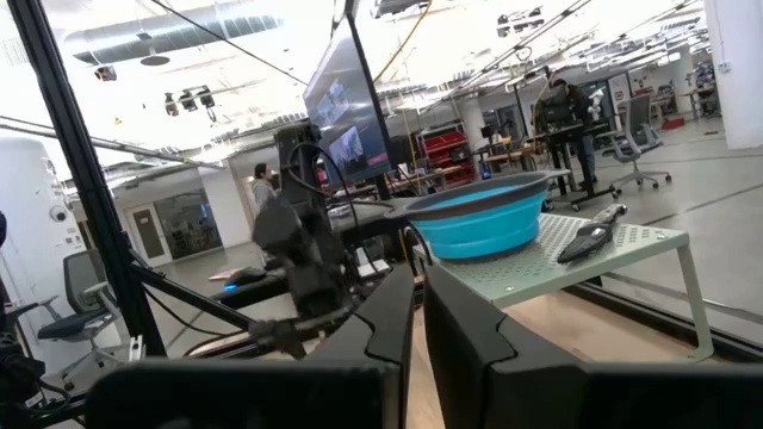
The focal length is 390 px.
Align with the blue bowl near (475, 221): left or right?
Right.
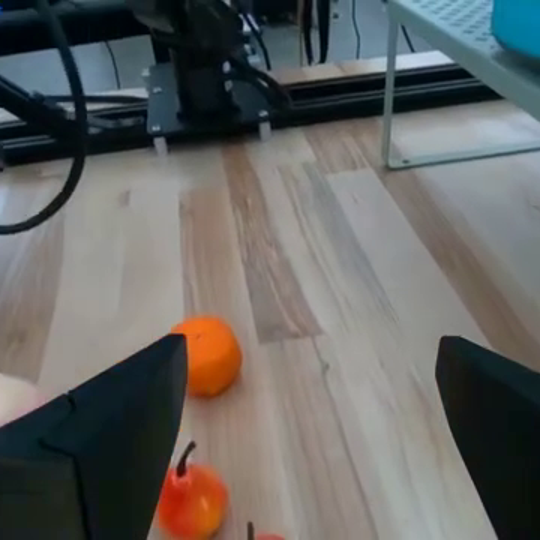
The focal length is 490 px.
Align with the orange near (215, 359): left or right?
Left.
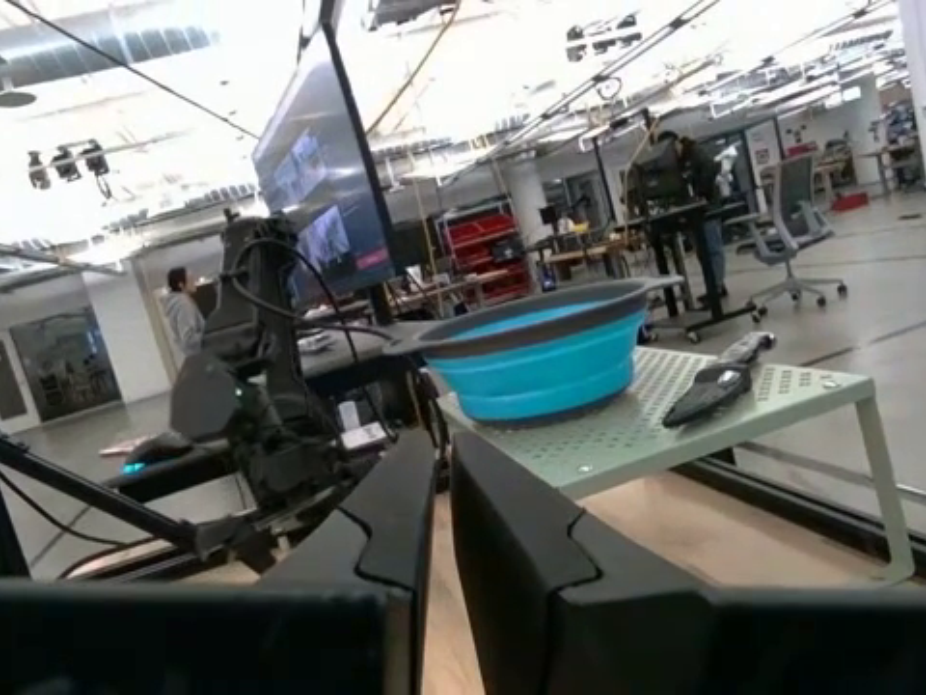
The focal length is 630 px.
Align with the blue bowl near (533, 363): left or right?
Right.
